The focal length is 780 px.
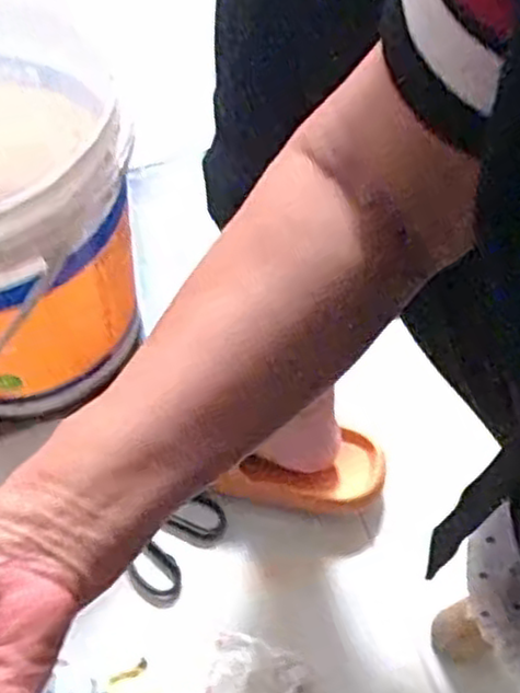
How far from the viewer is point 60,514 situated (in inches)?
11.33

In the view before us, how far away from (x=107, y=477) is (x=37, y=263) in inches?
11.19

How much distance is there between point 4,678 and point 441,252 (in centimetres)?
23.7

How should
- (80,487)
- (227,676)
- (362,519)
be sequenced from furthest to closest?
(362,519) > (227,676) > (80,487)

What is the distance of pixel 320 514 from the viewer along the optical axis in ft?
2.103

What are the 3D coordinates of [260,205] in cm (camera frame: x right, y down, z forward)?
(-0.1, -5.6, 33.4)

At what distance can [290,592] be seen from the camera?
622 mm

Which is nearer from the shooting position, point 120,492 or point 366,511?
point 120,492

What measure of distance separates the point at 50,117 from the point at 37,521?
543 mm

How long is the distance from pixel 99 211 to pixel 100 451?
0.281 m

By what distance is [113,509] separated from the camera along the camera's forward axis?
29.4 centimetres

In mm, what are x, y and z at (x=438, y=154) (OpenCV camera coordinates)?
(63, -66, 295)

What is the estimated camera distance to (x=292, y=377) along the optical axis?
1.070 feet

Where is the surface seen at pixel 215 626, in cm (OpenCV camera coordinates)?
(-3.6, 22.7, 60.7)

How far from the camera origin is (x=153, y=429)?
0.302 metres

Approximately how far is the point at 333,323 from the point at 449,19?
0.115m

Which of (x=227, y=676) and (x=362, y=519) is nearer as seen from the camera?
(x=227, y=676)

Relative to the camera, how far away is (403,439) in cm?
59.3

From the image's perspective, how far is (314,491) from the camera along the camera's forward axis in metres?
0.642

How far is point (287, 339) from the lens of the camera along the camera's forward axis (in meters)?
0.317

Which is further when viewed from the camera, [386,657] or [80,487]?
[386,657]

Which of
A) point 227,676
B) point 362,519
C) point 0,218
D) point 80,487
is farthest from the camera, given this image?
point 362,519

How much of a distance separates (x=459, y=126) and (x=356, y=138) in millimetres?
48
